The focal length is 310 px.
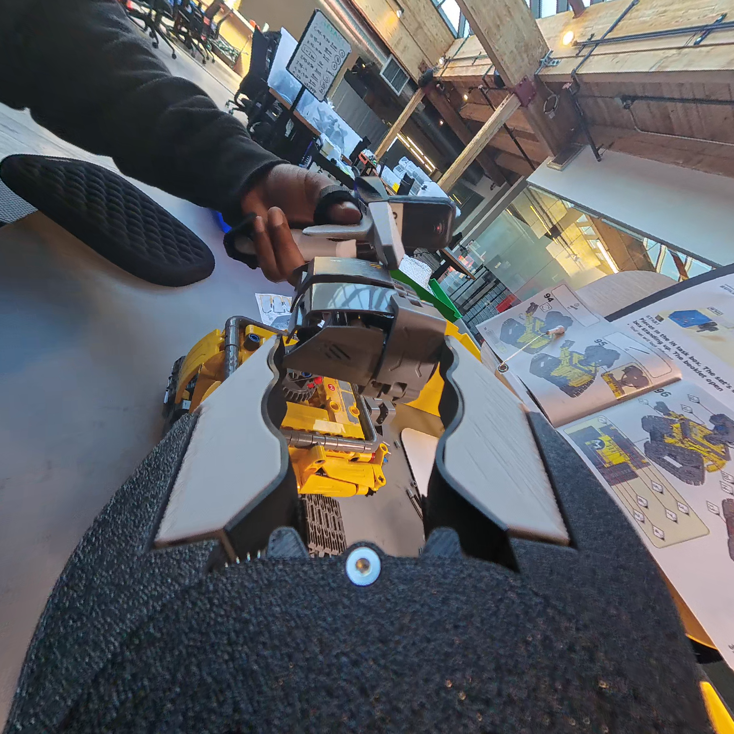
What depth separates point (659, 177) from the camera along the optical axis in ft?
12.59

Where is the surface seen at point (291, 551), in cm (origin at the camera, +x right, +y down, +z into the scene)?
(-1.4, 3.4, 5.6)

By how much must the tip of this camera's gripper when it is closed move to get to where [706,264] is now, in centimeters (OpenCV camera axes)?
(350.1, -104.0, 302.1)

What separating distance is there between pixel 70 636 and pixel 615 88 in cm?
610.0

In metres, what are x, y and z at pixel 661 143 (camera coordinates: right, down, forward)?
(3.768, -2.850, 3.935)

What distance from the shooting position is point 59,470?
0.18 metres

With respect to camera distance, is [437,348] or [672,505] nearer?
[437,348]

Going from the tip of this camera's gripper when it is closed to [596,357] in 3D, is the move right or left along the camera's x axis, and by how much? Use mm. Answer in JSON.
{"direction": "right", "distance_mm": 249}

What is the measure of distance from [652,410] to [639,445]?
0.138 ft

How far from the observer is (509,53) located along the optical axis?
14.182ft

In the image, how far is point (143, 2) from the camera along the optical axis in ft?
12.33

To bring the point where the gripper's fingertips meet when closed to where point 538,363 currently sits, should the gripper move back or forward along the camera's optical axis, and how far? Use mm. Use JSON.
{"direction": "forward", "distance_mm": 206}

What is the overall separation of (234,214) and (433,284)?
77.8cm

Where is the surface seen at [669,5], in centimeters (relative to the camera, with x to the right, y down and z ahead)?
(310.7, -370.7, 315.9)

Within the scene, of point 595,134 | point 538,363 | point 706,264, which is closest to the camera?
point 538,363

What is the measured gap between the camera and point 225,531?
0.06 metres

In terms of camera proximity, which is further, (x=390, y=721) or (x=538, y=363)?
(x=538, y=363)

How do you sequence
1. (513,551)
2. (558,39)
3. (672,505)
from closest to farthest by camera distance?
(513,551), (672,505), (558,39)

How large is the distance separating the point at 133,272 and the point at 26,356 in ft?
0.45

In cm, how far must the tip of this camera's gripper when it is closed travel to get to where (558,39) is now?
675.6

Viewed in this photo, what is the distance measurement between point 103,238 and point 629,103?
594.0 centimetres

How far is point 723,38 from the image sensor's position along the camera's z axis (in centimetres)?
261.5

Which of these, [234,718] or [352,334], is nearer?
[234,718]

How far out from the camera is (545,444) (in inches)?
3.12

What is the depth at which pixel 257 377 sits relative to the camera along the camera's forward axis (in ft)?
0.34

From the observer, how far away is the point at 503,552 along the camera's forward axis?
0.06 meters

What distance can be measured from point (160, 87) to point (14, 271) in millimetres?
182
